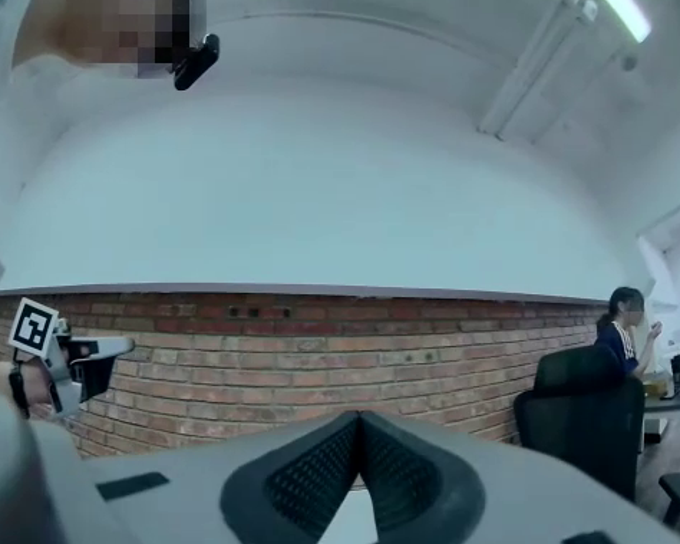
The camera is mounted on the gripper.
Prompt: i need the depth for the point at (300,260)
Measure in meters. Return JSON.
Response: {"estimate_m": 0.690}

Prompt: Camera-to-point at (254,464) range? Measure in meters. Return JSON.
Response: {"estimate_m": 0.053}

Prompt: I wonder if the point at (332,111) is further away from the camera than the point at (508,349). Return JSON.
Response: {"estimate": true}

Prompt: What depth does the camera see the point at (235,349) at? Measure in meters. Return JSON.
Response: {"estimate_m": 0.673}

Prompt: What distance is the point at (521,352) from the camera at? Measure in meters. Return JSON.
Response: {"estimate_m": 0.736}

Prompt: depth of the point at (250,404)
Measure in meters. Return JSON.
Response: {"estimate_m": 0.600}

